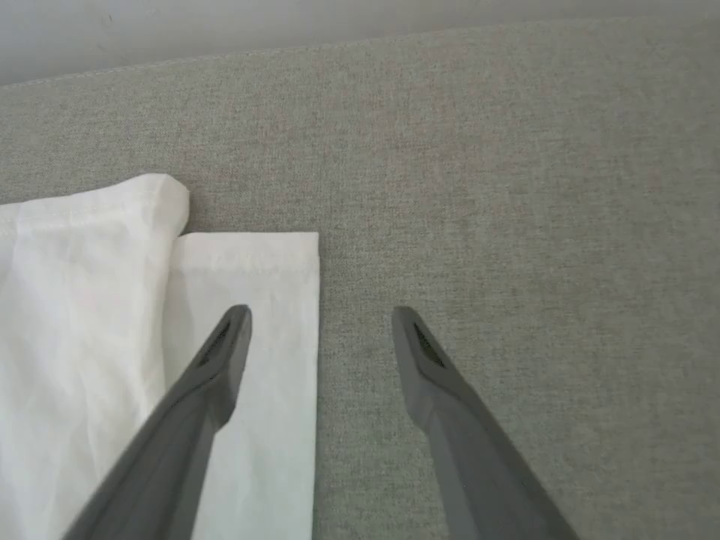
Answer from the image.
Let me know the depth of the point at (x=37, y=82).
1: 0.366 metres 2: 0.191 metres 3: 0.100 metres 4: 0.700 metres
2
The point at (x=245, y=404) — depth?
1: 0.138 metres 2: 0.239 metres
1
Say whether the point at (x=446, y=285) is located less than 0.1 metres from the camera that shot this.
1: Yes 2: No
2
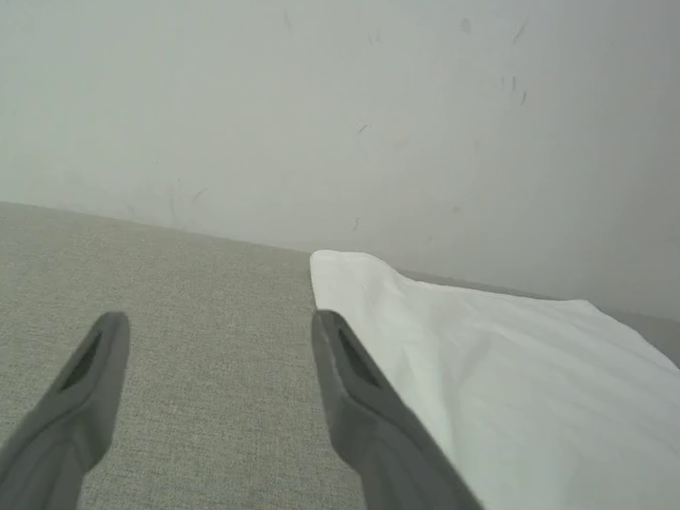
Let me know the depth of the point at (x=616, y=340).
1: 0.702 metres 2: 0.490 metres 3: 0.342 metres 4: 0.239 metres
2
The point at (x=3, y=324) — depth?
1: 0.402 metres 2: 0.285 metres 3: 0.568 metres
2
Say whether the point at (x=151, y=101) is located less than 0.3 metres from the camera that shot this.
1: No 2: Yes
1
